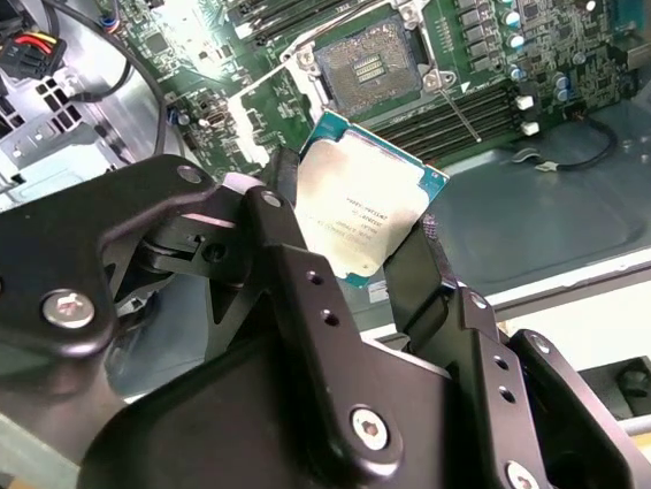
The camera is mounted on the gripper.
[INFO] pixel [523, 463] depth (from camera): 7.3 cm
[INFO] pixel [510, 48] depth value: 29.3 cm
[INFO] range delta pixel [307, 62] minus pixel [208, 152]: -4.6 cm
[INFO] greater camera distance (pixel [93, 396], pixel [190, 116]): pixel [190, 116]
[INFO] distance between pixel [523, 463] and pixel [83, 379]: 6.8 cm
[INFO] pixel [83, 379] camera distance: 6.2 cm
